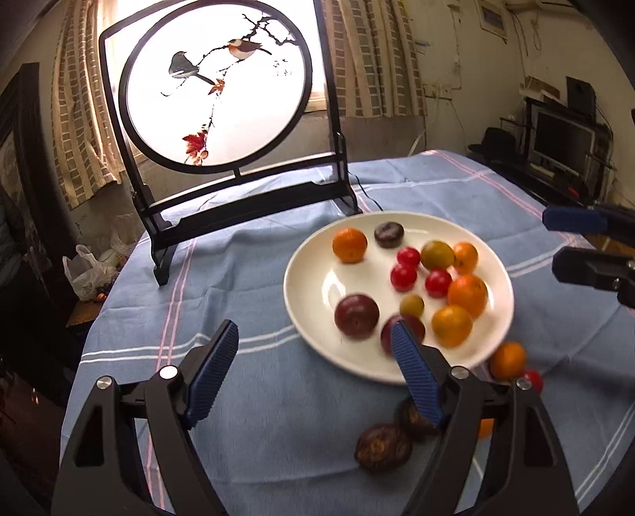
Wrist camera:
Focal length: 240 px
How far does the camera sit from the plate located at column 313, row 317? Answer: 23.9 centimetres
Tell me by how much the point at column 449, row 260 is farther from the camera than the point at column 214, row 371. Answer: 15.9 centimetres
Which is farther away in this picture, the point at column 208, row 106 or the point at column 226, row 436? Answer: the point at column 208, row 106
Work out how far the point at column 506, row 303 is from the camera's viewpoint. Answer: 18.8 centimetres
depth of the point at column 418, row 328 Answer: 18.4 centimetres
